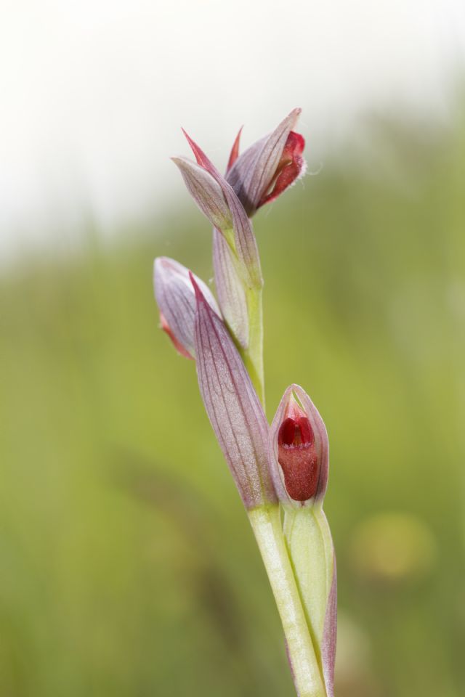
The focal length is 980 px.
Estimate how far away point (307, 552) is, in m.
0.142
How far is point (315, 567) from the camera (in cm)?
14.2
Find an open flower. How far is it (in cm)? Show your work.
Location: (298, 449)
Opposite edges: (294, 385), (303, 505)
Size in pixels = √((303 − 294)² + (505 − 385)²) = 120 px
Physical size ≈ 1.7 cm
Depth = focal length × physical size ÷ size in pixels = 980 × 1.7 ÷ 120 = 13.9 cm
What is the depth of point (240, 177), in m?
0.148
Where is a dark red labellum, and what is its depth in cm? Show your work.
Location: (298, 456)
Opposite edges: (293, 406), (303, 501)
Size in pixels = √((303 − 293)² + (501 − 406)²) = 96 px
Physical size ≈ 1.3 cm
Depth = focal length × physical size ÷ size in pixels = 980 × 1.3 ÷ 96 = 13.3 cm
